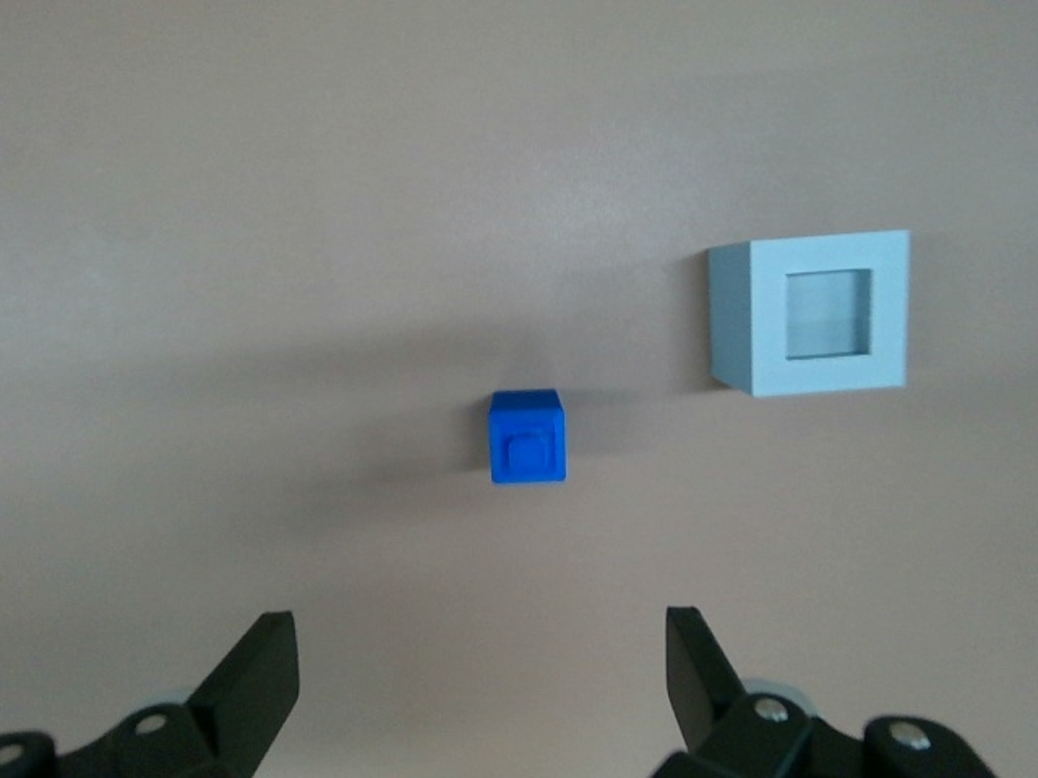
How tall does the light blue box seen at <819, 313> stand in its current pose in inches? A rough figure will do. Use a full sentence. In this pose, the height of the light blue box seen at <819, 313> is 3 in.
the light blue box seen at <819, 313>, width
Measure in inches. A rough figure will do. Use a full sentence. To fit around the light blue box seen at <819, 313>, the fingers should spread 4 in.
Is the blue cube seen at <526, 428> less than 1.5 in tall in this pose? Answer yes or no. No
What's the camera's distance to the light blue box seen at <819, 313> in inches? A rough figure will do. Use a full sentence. The range from the camera to the light blue box seen at <819, 313> is 14 in.
